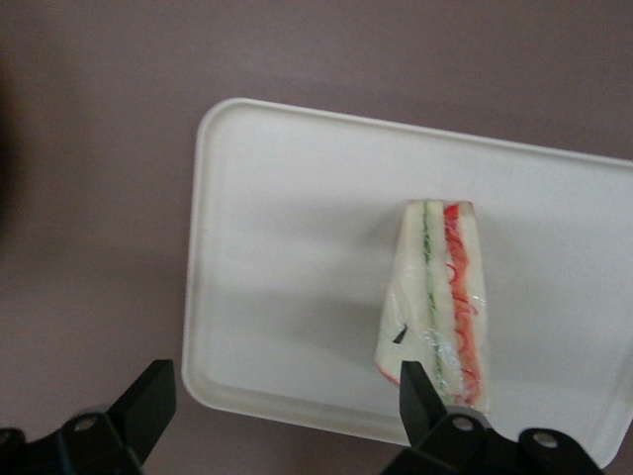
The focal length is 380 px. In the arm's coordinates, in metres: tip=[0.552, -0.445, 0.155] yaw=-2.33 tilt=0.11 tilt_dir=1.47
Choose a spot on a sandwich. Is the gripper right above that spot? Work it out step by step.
Sandwich: pixel (440, 308)
Going straight down, the gripper lands at: (319, 263)
Error right in the picture ≈ 0.080 m
Error up in the picture ≈ -0.006 m
Picture right, in the arm's axes = (cos(yaw), sin(yaw)) = (cos(-2.33), sin(-2.33)) = (-0.688, -0.725)
Picture up, in the arm's axes = (-sin(yaw), cos(yaw)) = (0.725, -0.688)
Move = error right × picture right + error up × picture up = 0.080 × (-0.688, -0.725) + (-0.006) × (0.725, -0.688) = (-0.059, -0.054) m
Target = tip + move = (0.552, -0.445) + (-0.059, -0.054) = (0.493, -0.499) m
Distance to move = √((-0.059)² + (-0.054)²) = 0.080 m
Lined up (within 0.02 m)? 0.080 ≥ 0.02, so no
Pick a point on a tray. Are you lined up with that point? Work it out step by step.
Tray: pixel (287, 257)
Going straight down, the gripper lands at: (319, 263)
Error right in the picture ≈ -0.027 m
Error up in the picture ≈ 0.005 m
Picture right, in the arm's axes = (cos(yaw), sin(yaw)) = (cos(-2.33), sin(-2.33)) = (-0.688, -0.725)
Picture up, in the arm's axes = (-sin(yaw), cos(yaw)) = (0.725, -0.688)
Move = error right × picture right + error up × picture up = -0.027 × (-0.688, -0.725) + 0.005 × (0.725, -0.688) = (0.022, 0.016) m
Target = tip + move = (0.552, -0.445) + (0.022, 0.016) = (0.574, -0.429) m
Distance to move = √(0.022² + 0.016²) = 0.027 m
Lined up (within 0.02 m)? 0.027 ≥ 0.02, so no
